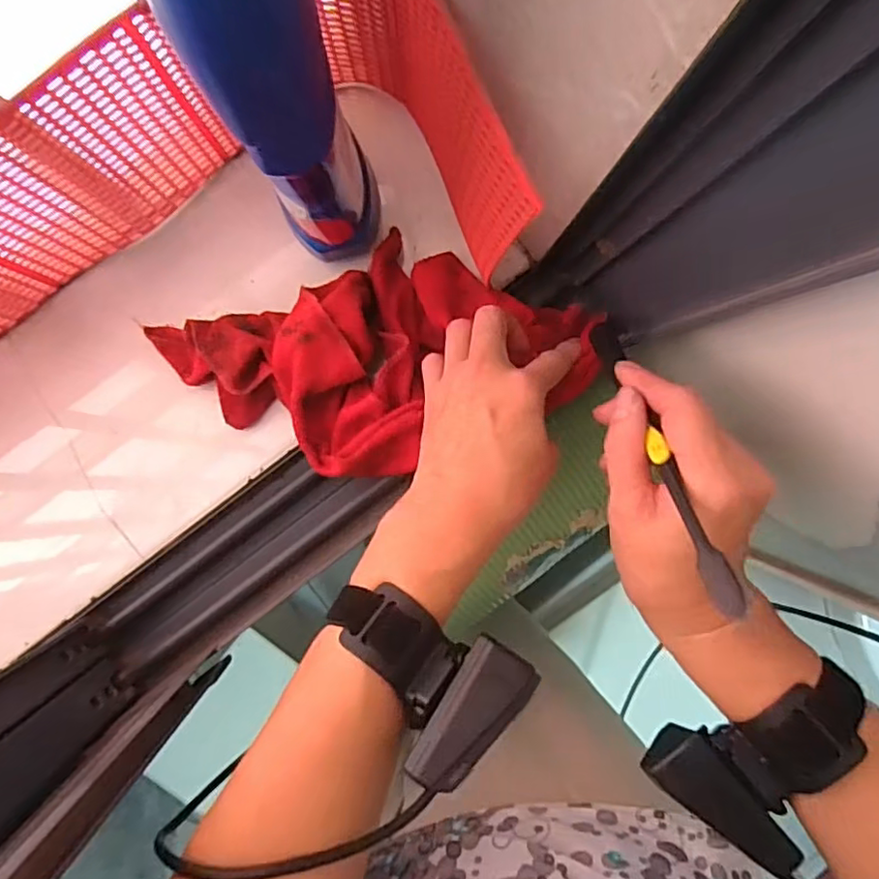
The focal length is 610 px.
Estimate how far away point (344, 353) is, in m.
0.37
